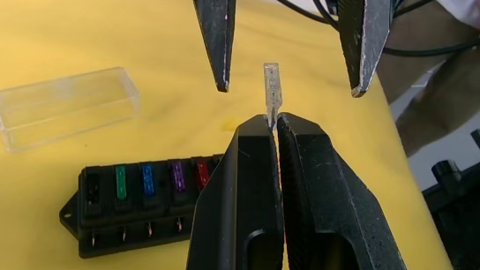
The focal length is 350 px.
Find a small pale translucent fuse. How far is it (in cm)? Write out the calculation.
Position in the image: (271, 86)
Edge pixels: (271, 62), (275, 127)
Apparent size = √((275 − 271)² + (127 − 62)²) = 65 px
Actual size ≈ 1.8 cm
Depth = focal length × actual size / apparent size = 350 × 1.8 / 65 = 9.7 cm
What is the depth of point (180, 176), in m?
0.211
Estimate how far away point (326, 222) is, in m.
0.060
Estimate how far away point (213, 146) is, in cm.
28.1
